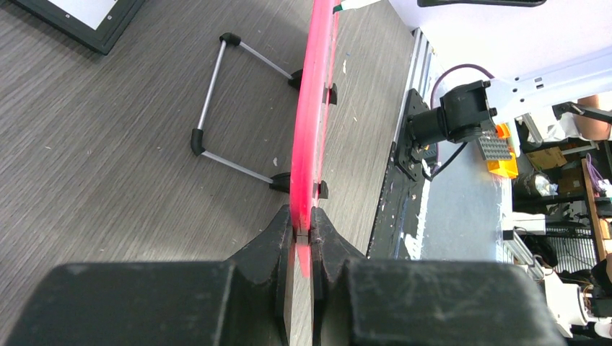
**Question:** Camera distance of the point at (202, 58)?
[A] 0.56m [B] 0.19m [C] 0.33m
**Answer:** C

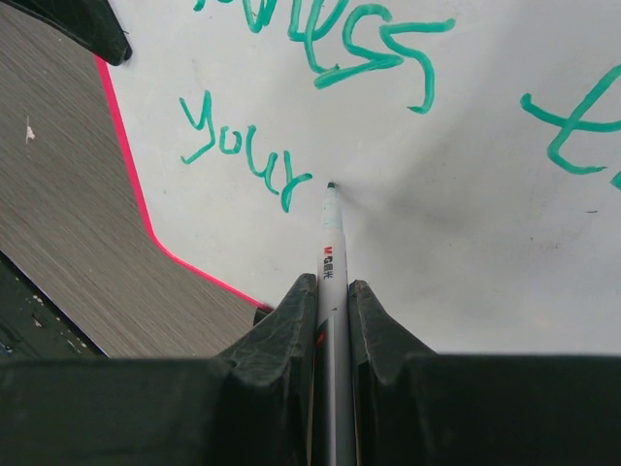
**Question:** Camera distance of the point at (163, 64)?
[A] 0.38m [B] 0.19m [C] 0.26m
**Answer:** B

